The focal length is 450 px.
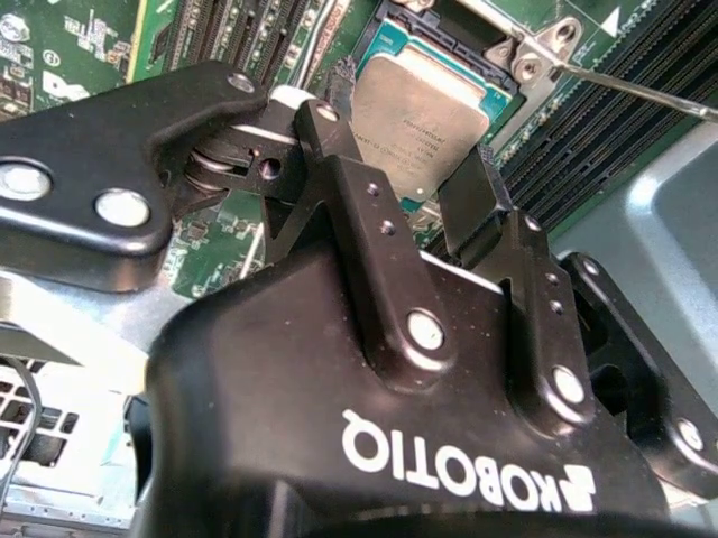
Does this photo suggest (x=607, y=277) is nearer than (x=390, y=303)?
No

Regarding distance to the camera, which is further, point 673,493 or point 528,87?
point 528,87

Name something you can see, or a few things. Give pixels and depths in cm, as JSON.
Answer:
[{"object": "cpu", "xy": [421, 112], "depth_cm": 12.9}]

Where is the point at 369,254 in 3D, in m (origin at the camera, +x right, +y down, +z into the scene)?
(0.002, -0.002, 0.067)

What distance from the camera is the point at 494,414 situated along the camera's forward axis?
0.065 meters

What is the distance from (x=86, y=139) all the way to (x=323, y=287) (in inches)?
1.57

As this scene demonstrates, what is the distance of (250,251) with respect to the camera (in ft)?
0.679

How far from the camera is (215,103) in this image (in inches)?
3.39

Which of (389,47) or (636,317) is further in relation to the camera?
(389,47)

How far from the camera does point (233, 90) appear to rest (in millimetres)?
93

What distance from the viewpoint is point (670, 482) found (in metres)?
0.078

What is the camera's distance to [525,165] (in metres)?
0.166

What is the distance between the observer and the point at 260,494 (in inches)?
1.72

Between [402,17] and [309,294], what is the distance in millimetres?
102

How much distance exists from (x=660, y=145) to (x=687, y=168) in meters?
0.012

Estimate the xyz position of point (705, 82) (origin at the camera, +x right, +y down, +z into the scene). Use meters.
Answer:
(0.112, -0.060, 0.142)

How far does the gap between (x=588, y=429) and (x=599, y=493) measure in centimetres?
1.1

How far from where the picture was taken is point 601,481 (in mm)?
66
